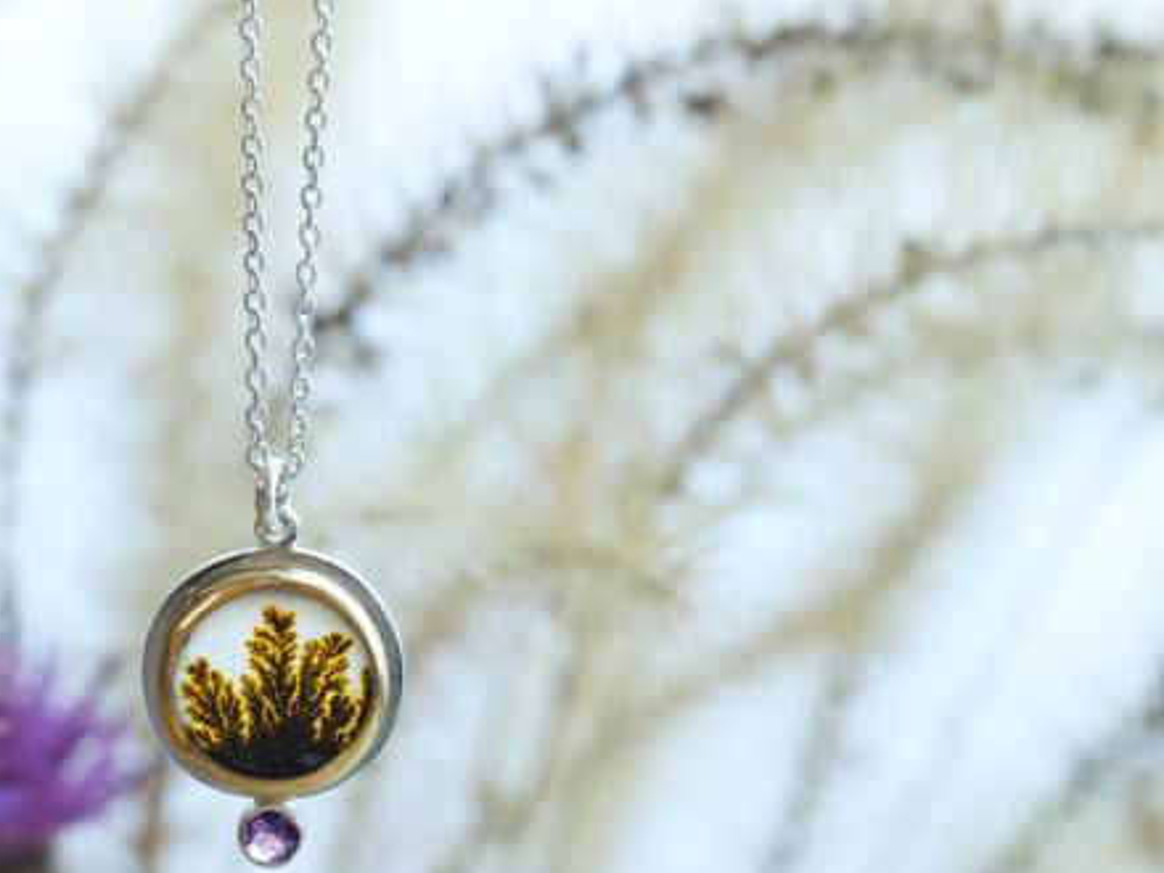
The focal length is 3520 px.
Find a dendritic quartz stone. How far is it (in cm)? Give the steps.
Location: (276, 699)
Edge pixels: (186, 728), (369, 670)
Size in pixels = √((369 − 186)² + (728 − 670)²) = 192 px
Physical size ≈ 1.2 cm
Depth = focal length × physical size ÷ size in pixels = 3520 × 1.2 ÷ 192 = 22.0 cm
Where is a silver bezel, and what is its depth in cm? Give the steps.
Location: (247, 583)
Edge pixels: (146, 660), (400, 660)
Size in pixels = 400 − 146 = 254 px
Physical size ≈ 1.6 cm
Depth = focal length × physical size ÷ size in pixels = 3520 × 1.6 ÷ 254 = 22.2 cm
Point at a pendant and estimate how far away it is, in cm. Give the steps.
Location: (273, 683)
Edge pixels: (265, 866), (279, 546)
Size in pixels = √((279 − 265)² + (866 − 546)²) = 320 px
Physical size ≈ 2.0 cm
Depth = focal length × physical size ÷ size in pixels = 3520 × 2.0 ÷ 320 = 22.0 cm
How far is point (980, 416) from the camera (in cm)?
27.7
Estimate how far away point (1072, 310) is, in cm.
25.0
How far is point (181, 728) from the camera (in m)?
0.222
